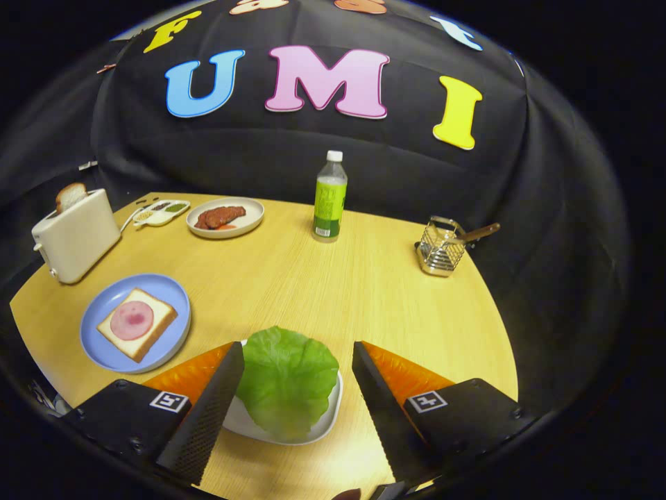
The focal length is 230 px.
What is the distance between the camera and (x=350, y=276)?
0.420m

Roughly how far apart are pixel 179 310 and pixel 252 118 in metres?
0.654

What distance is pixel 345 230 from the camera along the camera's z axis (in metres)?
0.585

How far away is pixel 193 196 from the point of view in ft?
2.265

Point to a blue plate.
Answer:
(103, 305)

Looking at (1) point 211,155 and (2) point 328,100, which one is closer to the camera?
(2) point 328,100

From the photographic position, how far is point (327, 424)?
17.1 centimetres

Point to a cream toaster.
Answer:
(77, 236)

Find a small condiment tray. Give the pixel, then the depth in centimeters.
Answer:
(162, 211), 53.8 centimeters

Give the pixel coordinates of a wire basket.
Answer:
(442, 248)

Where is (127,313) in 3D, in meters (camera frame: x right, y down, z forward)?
(-0.284, 0.100, 0.208)

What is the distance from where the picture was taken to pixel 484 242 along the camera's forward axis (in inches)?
32.38

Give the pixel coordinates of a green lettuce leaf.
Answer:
(287, 378)

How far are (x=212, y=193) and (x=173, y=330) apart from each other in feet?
2.181

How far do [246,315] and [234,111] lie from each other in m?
0.694

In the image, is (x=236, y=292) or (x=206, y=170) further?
(x=206, y=170)

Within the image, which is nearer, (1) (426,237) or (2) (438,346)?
(2) (438,346)

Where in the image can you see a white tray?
(318, 430)

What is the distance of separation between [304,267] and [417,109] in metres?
0.635

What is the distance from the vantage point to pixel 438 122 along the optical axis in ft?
1.818

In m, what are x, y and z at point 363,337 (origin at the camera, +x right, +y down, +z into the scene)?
(0.047, 0.140, 0.300)

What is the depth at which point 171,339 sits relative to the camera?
8.69 inches

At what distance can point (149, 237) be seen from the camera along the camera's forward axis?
44.5 cm
